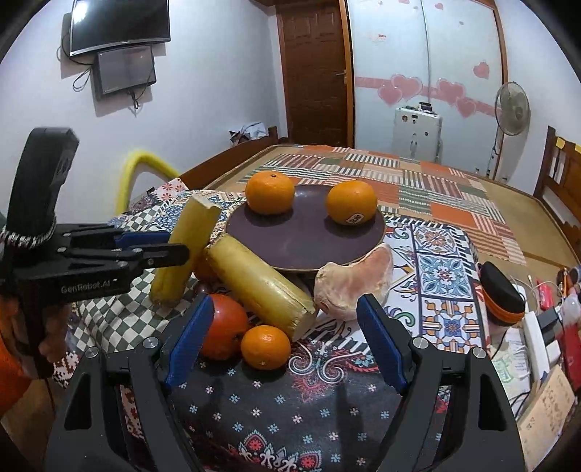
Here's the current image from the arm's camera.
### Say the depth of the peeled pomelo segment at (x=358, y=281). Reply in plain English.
The peeled pomelo segment at (x=358, y=281) is at a depth of 0.172 m.

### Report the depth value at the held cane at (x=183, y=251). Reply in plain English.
From the lens, the held cane at (x=183, y=251) is about 0.173 m away.

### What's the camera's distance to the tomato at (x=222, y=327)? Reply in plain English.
Looking through the camera, the tomato at (x=222, y=327) is about 0.139 m away.

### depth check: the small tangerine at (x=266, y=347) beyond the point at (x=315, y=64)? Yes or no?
No

